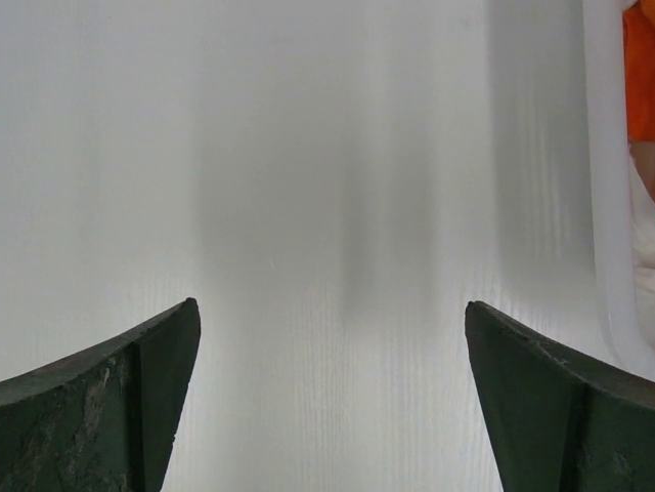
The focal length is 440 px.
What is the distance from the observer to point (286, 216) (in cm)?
29.8

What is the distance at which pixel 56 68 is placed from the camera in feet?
1.09

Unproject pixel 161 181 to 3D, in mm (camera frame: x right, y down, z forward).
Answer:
(-117, -45, 316)

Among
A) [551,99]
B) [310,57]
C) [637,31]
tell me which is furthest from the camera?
[310,57]

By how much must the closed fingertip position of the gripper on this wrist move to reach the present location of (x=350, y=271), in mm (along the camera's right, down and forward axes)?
(14, -5, 140)

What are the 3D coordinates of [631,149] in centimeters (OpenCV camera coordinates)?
(13.8, -4.4, 19.3)

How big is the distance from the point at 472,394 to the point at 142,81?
31.0 centimetres

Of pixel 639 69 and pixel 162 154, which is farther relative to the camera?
pixel 162 154

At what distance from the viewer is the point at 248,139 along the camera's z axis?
0.996 feet

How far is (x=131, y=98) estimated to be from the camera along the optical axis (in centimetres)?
32.1

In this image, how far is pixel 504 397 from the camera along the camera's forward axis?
113mm

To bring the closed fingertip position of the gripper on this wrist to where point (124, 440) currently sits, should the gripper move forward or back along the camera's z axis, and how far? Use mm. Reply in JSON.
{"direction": "back", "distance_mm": 52}

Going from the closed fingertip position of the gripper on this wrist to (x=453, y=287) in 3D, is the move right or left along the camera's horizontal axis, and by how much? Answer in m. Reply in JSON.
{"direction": "right", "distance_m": 0.078}

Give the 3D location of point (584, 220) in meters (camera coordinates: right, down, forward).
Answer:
(0.156, -0.015, 0.261)

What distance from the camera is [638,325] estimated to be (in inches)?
6.57

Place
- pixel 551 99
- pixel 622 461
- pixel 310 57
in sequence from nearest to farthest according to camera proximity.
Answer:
pixel 622 461
pixel 551 99
pixel 310 57

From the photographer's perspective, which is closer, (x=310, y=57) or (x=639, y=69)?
(x=639, y=69)

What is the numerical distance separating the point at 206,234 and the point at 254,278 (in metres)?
0.05

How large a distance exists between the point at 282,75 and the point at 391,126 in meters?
0.08

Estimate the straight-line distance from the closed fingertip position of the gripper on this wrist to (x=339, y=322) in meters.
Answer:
0.14

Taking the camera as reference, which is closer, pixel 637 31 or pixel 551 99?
pixel 637 31

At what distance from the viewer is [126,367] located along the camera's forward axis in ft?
0.32

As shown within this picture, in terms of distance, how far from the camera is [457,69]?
277mm

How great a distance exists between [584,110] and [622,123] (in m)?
0.11

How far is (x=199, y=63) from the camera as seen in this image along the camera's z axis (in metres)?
0.31

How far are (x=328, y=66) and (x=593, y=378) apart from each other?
0.856ft

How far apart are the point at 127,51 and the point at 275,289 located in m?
0.20
